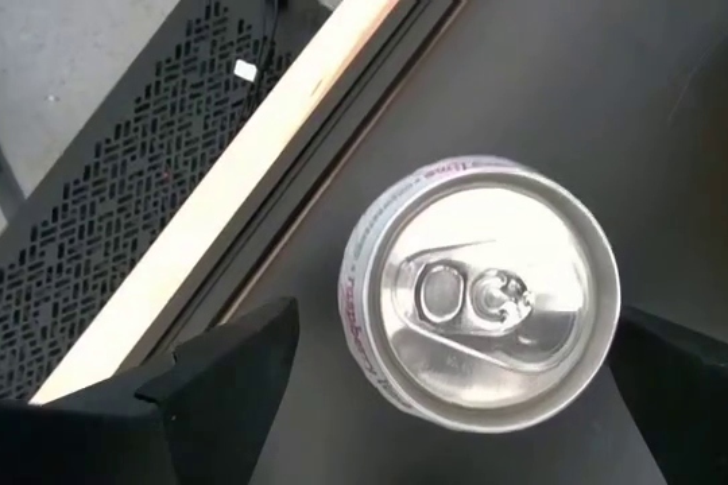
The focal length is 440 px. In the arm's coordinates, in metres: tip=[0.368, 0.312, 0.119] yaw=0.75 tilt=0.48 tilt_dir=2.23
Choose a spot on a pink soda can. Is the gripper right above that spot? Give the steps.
Pink soda can: pixel (479, 293)
Spot straight below the gripper: (453, 323)
Gap right in the picture ≈ 0.005 m
Gap up in the picture ≈ 0.007 m
Picture right, in the arm's axes = (cos(yaw), sin(yaw)) = (cos(0.75), sin(0.75)) = (0.732, 0.682)
Picture up, in the arm's axes = (-sin(yaw), cos(yaw)) = (-0.682, 0.732)
Move = gap right * picture right + gap up * picture up = 0.005 * (0.732, 0.682) + 0.007 * (-0.682, 0.732) = (-0.001, 0.009) m
Goal = tip + move = (0.368, 0.312) + (-0.001, 0.009) = (0.367, 0.321) m
Length of the move = sqrt((-0.001)^2 + 0.009^2) = 0.009 m
Lined up (within 0.02 m)? 0.009 < 0.02, so yes
